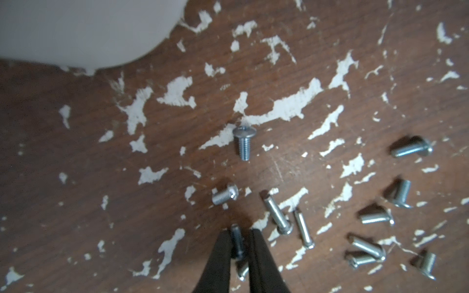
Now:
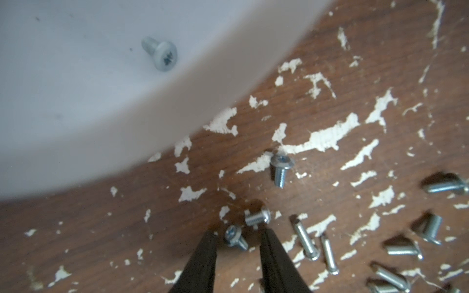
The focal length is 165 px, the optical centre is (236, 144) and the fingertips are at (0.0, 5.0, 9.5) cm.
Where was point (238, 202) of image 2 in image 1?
[204, 181]
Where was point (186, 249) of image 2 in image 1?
[152, 236]
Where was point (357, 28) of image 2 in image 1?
out of view
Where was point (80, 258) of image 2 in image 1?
[33, 257]
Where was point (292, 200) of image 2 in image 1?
[261, 175]
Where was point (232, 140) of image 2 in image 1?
[190, 112]
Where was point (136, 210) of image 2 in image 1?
[92, 197]
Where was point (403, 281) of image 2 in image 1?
[379, 249]
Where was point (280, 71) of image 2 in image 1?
[234, 35]
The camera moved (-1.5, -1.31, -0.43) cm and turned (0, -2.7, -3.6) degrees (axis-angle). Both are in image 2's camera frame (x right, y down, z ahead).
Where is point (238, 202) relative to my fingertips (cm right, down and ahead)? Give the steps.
Match in image 1: (204, 181)
Lens distortion: small
With the camera's turn undone = (204, 181) rotated by (0, 2.7, 3.6) degrees = (210, 179)
Parallax in x = 210 − 238 = -28 px
Pixels from centre = 210 − 236 = -26 px
Depth = (focal length × move right − pixels from centre × move ahead) ÷ parallax = (165 × (-1.5) − (-26) × (-0.43)) ÷ (-28) = (-247.5 − 11.18) ÷ (-28) = -258.68 ÷ (-28) = 9.2 cm
Right of the camera ≈ 0.1 cm
Down from the camera ≈ 3.1 cm
Offset = (right, down, depth) − fingertips = (0.1, 3.1, 9.2) − (0.0, 5.0, 9.5) = (0.1, -1.9, -0.3) cm
Between the fingers? no
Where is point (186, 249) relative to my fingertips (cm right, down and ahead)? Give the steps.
Match in image 1: (152, 236)
Lens distortion: small
With the camera's turn undone = (152, 236) rotated by (0, 2.7, 3.6) degrees = (156, 229)
Parallax in x = 156 − 186 = -30 px
Pixels from centre = 156 − 236 = -80 px
Depth = (focal length × move right − pixels from centre × move ahead) ÷ parallax = (165 × (-1.5) − (-80) × (-0.43)) ÷ (-30) = (-247.5 − 34.4) ÷ (-30) = -281.9 ÷ (-30) = 9.4 cm
Right of the camera ≈ -2.9 cm
Down from the camera ≈ 5.6 cm
Offset = (right, down, depth) − fingertips = (-2.9, 5.6, 9.4) − (0.0, 5.0, 9.5) = (-2.9, 0.6, -0.1) cm
Between the fingers? maybe
